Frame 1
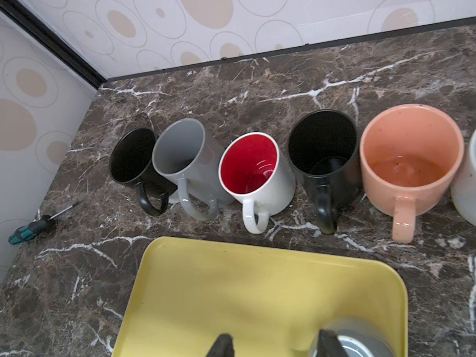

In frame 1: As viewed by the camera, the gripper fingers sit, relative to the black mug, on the left.
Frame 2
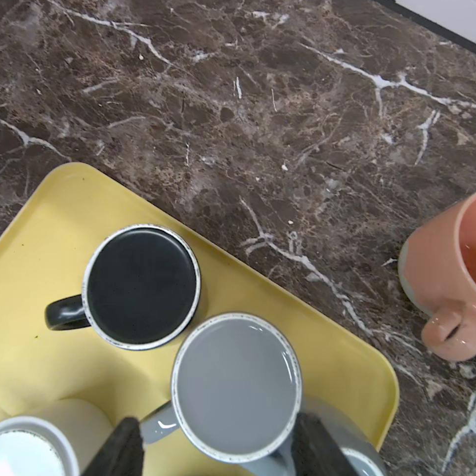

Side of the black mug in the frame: left.
